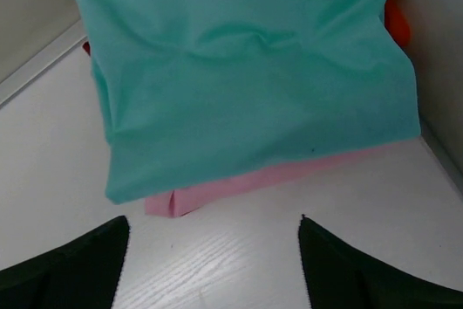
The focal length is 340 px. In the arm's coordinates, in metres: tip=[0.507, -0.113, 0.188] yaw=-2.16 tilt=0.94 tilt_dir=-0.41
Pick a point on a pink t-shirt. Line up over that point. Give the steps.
Pink t-shirt: pixel (227, 188)
Going straight down, the gripper lands at: (264, 211)
Offset right in the picture ≈ -0.021 m
Offset up in the picture ≈ 0.019 m
Picture right, in the arm's axes = (cos(yaw), sin(yaw)) = (cos(-2.16), sin(-2.16)) = (-0.556, -0.831)
Picture up, in the arm's axes = (-sin(yaw), cos(yaw)) = (0.831, -0.556)
Move = offset right × picture right + offset up × picture up = -0.021 × (-0.556, -0.831) + 0.019 × (0.831, -0.556) = (0.027, 0.007) m
Target = tip + move = (0.507, -0.113) + (0.027, 0.007) = (0.534, -0.106) m
Distance to move = √(0.027² + 0.007²) = 0.028 m
Lined up to begin with (within 0.02 m)? 0.028 ≥ 0.02, so no
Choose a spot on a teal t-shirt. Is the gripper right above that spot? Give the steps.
Teal t-shirt: pixel (244, 88)
Going straight down, the gripper lands at: (264, 211)
Offset right in the picture ≈ 0.001 m
Offset up in the picture ≈ 0.081 m
Picture right, in the arm's axes = (cos(yaw), sin(yaw)) = (cos(-2.16), sin(-2.16)) = (-0.556, -0.831)
Picture up, in the arm's axes = (-sin(yaw), cos(yaw)) = (0.831, -0.556)
Move = offset right × picture right + offset up × picture up = 0.001 × (-0.556, -0.831) + 0.081 × (0.831, -0.556) = (0.067, -0.046) m
Target = tip + move = (0.507, -0.113) + (0.067, -0.046) = (0.574, -0.159) m
Distance to move = √(0.067² + (-0.046)²) = 0.081 m
Lined up (within 0.02 m)? 0.081 ≥ 0.02, so no
